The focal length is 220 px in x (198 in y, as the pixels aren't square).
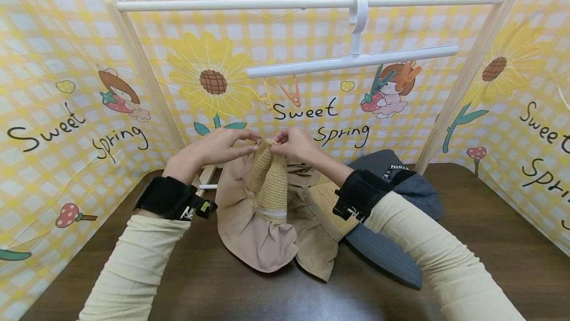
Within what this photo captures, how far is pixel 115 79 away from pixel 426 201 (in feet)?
2.439

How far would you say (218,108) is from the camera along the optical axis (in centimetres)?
50.3

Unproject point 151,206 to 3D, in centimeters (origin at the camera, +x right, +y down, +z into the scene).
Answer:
(-17.4, 6.3, 26.5)

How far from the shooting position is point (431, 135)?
0.501 meters

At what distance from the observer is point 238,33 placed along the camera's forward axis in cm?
39.1

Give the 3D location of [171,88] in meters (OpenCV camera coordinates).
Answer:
(-0.268, -0.177, 0.477)

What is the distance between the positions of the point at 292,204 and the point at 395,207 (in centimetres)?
27.4

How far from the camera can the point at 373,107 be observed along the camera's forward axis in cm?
55.8

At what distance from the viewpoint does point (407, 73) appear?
409 mm

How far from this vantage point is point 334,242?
1.452ft

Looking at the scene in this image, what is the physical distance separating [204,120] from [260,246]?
34.9 cm

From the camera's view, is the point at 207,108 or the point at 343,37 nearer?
the point at 343,37

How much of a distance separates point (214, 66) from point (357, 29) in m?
0.276

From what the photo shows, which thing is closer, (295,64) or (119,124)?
(295,64)

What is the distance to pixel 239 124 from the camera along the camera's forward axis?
544 millimetres

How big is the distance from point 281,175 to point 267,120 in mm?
203

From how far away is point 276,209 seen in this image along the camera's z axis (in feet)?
1.313

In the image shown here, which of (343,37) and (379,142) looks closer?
(343,37)

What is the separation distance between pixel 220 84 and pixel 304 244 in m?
0.408

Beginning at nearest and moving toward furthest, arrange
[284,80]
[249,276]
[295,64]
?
1. [295,64]
2. [249,276]
3. [284,80]

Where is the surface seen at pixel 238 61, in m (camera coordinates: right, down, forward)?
(-0.109, -0.216, 0.427)

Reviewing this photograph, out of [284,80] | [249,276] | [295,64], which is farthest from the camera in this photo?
[284,80]

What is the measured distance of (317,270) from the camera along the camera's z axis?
1.318ft
